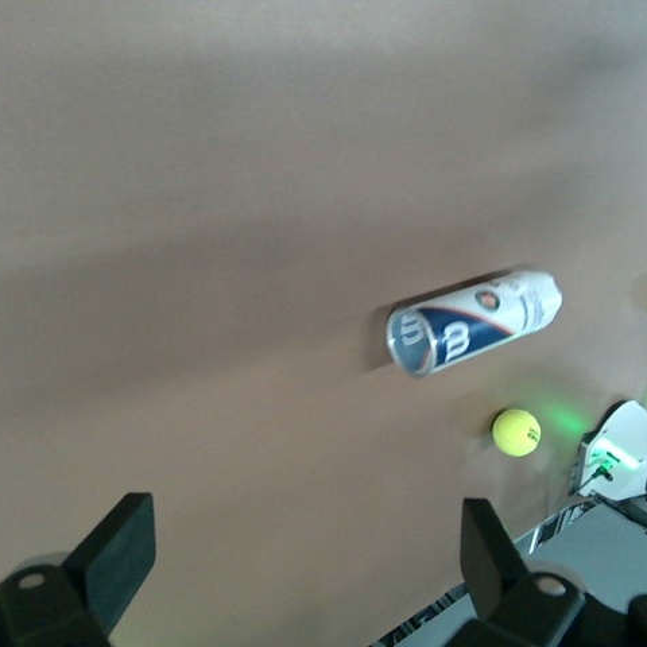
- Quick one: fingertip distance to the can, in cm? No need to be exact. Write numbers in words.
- Forty-three centimetres.
